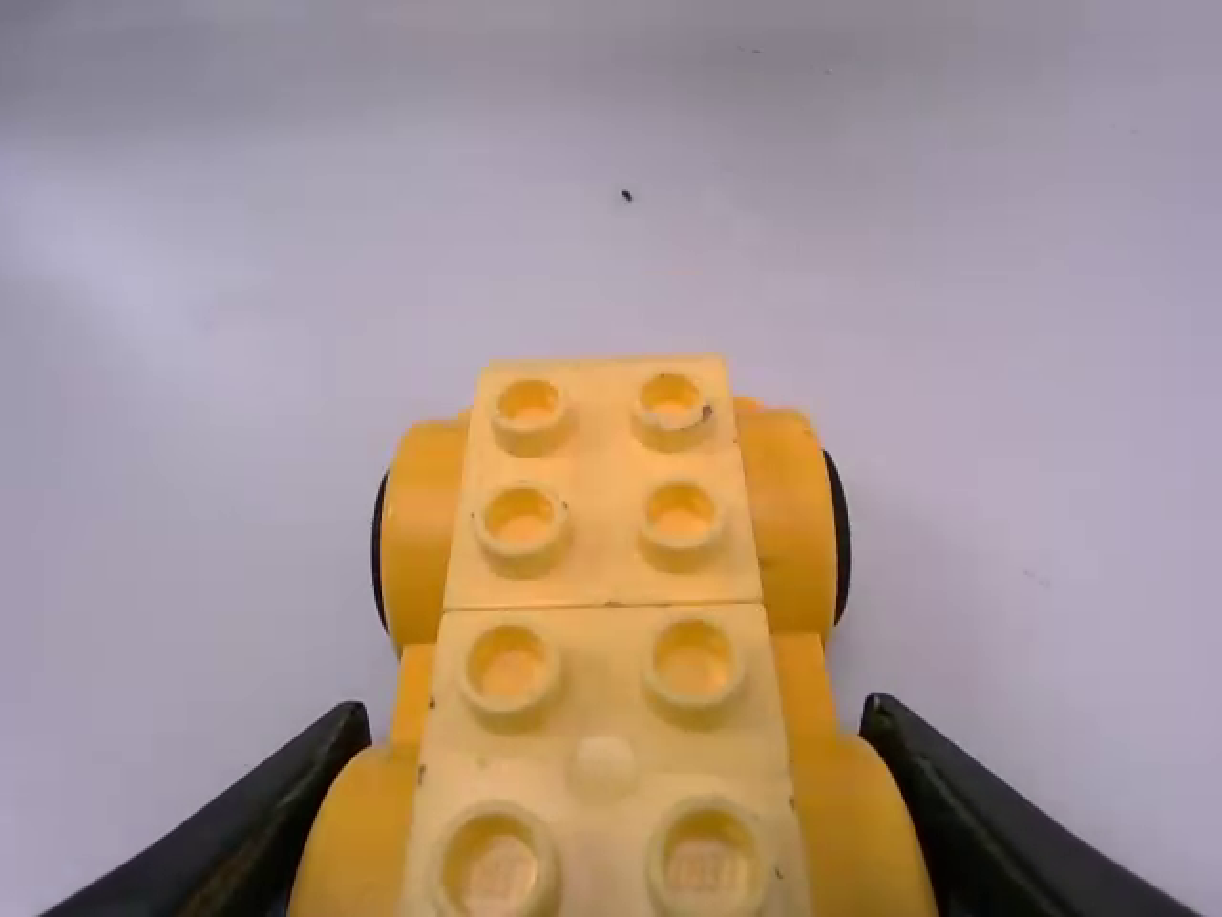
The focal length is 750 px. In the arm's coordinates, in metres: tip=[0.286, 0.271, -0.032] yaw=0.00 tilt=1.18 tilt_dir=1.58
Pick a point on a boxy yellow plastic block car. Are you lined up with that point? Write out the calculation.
Boxy yellow plastic block car: pixel (604, 660)
Where the gripper would land if lowered straight down: (618, 741)
Gap right in the image ≈ 0.000 m
Gap up in the image ≈ -0.004 m
Image right, in the arm's axes = (cos(yaw), sin(yaw)) = (cos(0.00), sin(0.00)) = (1.000, 0.000)
Image up, in the arm's axes = (-sin(yaw), cos(yaw)) = (0.000, 1.000)
Move = gap right * image right + gap up * image up = 0.000 * (1.000, 0.000) + (-0.004) * (0.000, 1.000) = (0.000, -0.004) m
Target = tip + move = (0.286, 0.271) + (0.000, -0.004) = (0.286, 0.267) m
Distance to move = sqrt(0.000^2 + (-0.004)^2) = 0.004 m
Lined up (within 0.02 m)? 0.004 < 0.02, so yes
